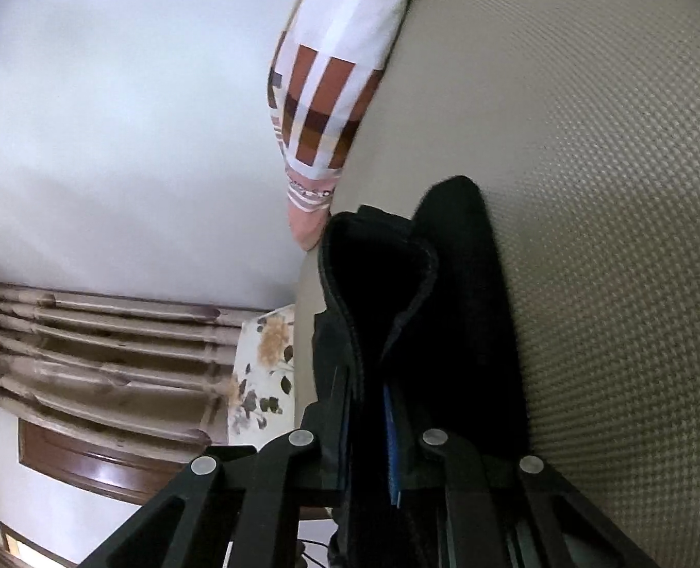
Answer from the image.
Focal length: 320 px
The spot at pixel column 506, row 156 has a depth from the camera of 5.1 inches.
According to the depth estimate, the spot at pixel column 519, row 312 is 4.6 inches from the camera.
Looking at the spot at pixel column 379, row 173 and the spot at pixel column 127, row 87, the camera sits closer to the spot at pixel column 379, row 173.
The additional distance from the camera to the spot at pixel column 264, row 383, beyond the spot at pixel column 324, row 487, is 35.4 inches.
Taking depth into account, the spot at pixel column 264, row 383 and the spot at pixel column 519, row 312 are 37.8 inches apart.
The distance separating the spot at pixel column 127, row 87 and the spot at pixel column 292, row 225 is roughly 19.8 inches.
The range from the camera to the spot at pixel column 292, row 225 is 23.9 inches.
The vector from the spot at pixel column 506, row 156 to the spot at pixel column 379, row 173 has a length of 7.8 inches.
